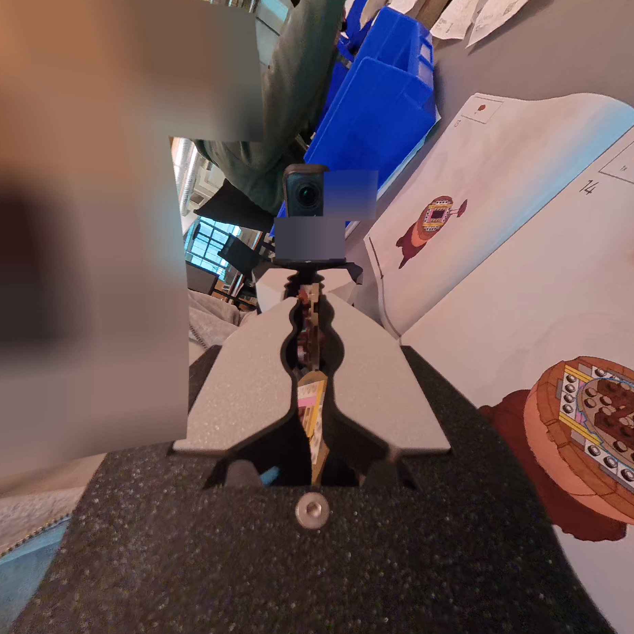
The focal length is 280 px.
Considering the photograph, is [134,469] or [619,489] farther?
[619,489]

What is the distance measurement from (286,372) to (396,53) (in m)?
0.537

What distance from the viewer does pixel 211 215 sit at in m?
1.035

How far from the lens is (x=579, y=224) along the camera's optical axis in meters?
0.139

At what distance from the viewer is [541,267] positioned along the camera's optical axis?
147mm

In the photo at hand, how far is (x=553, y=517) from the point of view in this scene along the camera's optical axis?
10.3 cm

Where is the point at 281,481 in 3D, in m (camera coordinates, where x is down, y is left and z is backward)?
(0.101, 0.021, -0.165)

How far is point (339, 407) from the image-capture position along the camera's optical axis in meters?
0.072

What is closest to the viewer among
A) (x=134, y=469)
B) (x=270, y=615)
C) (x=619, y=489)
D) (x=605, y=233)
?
(x=270, y=615)

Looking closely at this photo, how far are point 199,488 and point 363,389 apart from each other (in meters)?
0.045

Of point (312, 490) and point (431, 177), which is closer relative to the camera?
point (312, 490)

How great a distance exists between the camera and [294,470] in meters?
0.161

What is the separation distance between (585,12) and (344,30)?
1.394 meters

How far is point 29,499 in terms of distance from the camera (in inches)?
6.44

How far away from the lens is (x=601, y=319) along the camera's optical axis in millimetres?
115

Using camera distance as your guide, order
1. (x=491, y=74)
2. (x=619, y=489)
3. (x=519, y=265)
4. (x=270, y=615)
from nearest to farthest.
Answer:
1. (x=270, y=615)
2. (x=619, y=489)
3. (x=519, y=265)
4. (x=491, y=74)

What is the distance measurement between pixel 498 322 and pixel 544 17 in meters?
0.274

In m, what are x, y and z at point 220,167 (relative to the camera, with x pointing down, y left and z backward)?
(-0.495, 0.320, -0.920)

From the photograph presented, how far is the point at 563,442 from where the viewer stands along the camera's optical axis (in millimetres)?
110

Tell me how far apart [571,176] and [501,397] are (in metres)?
0.126

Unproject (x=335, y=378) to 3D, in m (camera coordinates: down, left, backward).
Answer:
(0.018, -0.006, -0.081)

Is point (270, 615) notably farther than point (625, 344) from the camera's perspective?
No

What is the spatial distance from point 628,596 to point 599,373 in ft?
0.228
